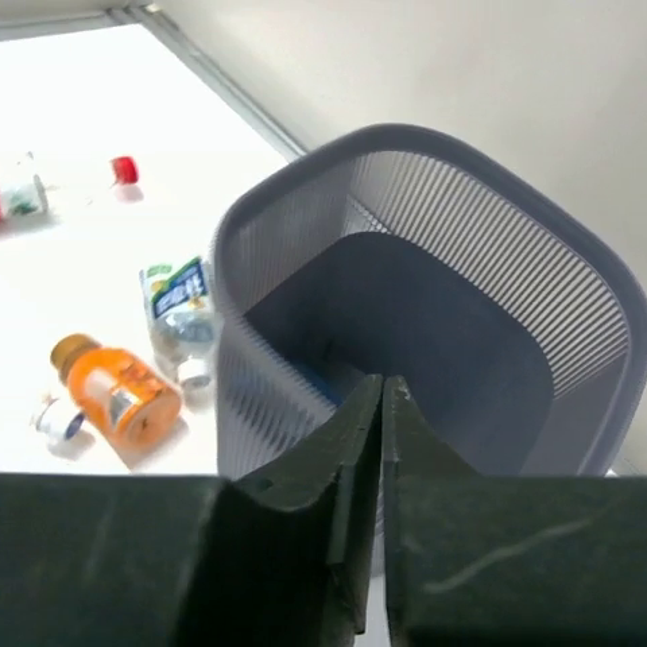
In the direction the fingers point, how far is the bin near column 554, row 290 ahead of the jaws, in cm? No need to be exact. 20 centimeters
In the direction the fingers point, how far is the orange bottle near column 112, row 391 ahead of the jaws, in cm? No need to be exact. 15 centimeters
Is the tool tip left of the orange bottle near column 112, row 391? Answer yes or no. no
